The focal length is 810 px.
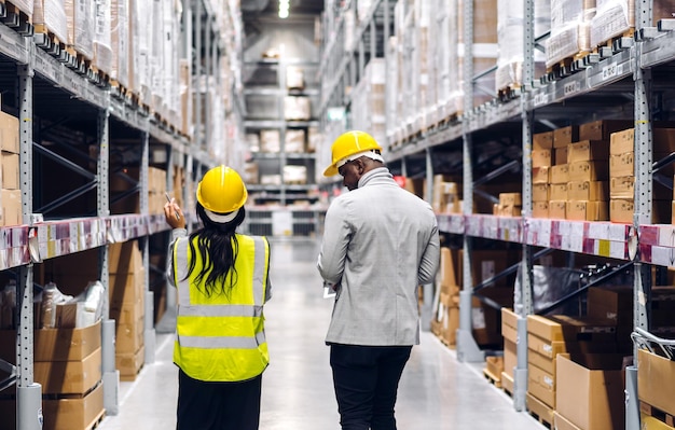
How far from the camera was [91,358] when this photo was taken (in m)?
4.79

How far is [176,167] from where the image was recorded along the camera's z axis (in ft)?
28.7

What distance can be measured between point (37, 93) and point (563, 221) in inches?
127

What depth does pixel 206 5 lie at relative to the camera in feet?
34.3

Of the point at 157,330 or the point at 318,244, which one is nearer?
the point at 157,330

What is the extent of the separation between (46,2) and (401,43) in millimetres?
6064

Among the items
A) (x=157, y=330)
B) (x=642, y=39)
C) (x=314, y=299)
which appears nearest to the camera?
(x=642, y=39)

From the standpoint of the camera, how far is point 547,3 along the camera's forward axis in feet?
17.6

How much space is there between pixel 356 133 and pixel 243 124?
2174cm

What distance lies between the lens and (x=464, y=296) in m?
7.14

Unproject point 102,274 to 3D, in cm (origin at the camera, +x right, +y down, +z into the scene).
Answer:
(-152, 38, 524)

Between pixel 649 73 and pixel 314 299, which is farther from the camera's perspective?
pixel 314 299

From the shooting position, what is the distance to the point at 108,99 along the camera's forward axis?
5.15 metres

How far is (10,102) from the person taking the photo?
19.8 feet

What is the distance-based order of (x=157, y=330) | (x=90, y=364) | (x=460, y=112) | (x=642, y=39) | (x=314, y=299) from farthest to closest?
1. (x=314, y=299)
2. (x=157, y=330)
3. (x=460, y=112)
4. (x=90, y=364)
5. (x=642, y=39)

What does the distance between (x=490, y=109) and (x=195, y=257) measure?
3.68 meters

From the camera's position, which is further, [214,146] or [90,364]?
[214,146]

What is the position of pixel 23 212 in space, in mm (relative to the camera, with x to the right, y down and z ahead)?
(-1395, -10, 3594)

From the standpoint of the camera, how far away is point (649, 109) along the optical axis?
3.65 metres

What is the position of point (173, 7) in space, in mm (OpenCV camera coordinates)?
(-1560, -1974, 7680)

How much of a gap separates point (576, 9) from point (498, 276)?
2.95m

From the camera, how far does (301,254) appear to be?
805 inches

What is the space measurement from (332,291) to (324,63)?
20.3 m
